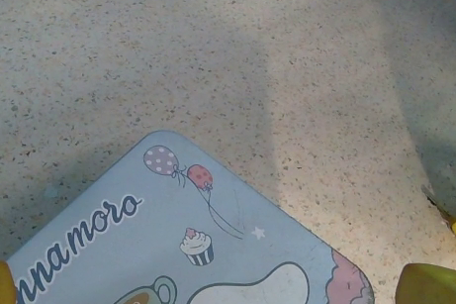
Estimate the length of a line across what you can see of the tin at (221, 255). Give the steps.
Real size: about 13.9 cm
Edges: (12, 255), (341, 255)
Size in the image = 341 - 12 = 329 px
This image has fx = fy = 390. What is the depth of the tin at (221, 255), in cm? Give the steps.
Depth = focal length * real size / size in the image = 390 * 13.9 / 329 = 16.5 cm
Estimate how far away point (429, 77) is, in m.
0.427
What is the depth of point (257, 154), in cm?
29.8
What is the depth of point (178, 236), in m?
0.161
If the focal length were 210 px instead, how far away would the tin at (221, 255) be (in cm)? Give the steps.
Depth = focal length * real size / size in the image = 210 * 13.9 / 329 = 8.9 cm
